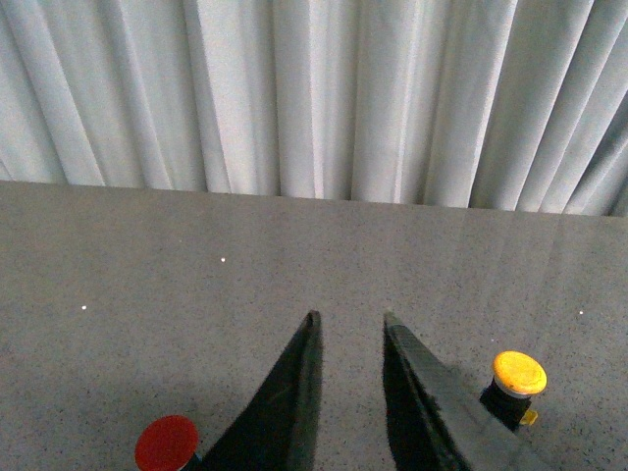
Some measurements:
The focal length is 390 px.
Depth of the red button cap @ 165,444 from the viewer?
A) 0.231m
B) 0.349m
A

Depth of pixel 220,318 from the viewer?
A) 0.309m
B) 0.438m
B

Depth of pixel 329,32 from the viewer?
A) 0.572m
B) 1.156m
A

Depth of pixel 603,152 from the viewer?
A) 0.348m
B) 0.624m
C) 0.194m
B

Depth of pixel 36,64 from the viewer?
A) 1.244m
B) 0.598m
B

Depth of pixel 227,239 from the viewer?
A) 0.589m
B) 0.342m
A

What's the depth of pixel 75,84 in this frame?
A) 1.712m
B) 2.829m
C) 0.627m
D) 1.037m
C

